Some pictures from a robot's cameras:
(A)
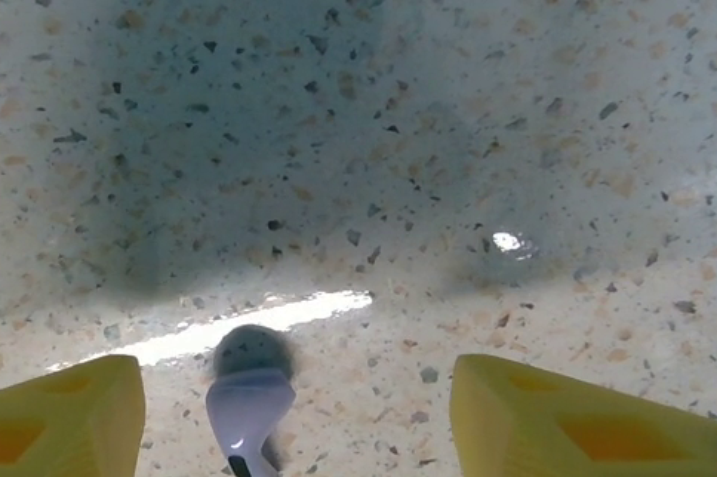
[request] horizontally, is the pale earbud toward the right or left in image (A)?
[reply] left
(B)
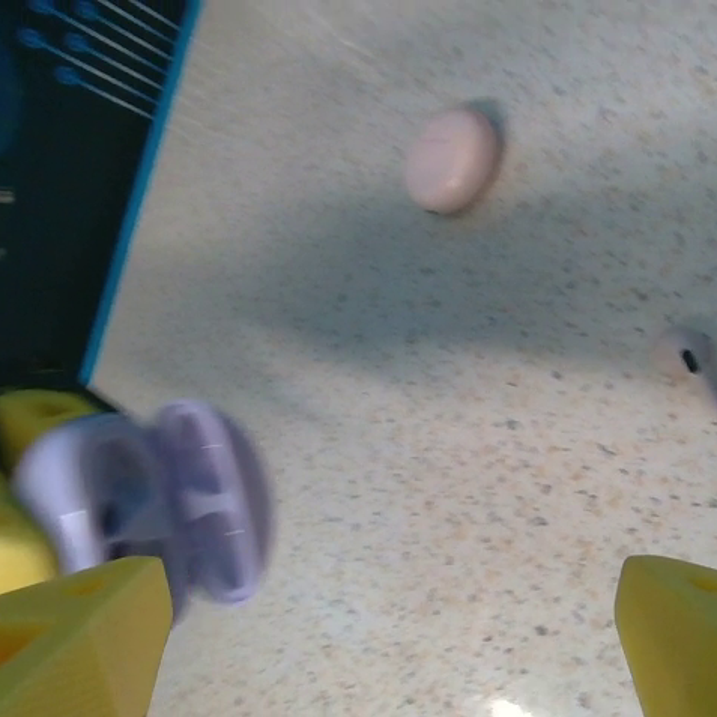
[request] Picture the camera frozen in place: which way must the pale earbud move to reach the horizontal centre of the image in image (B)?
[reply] left
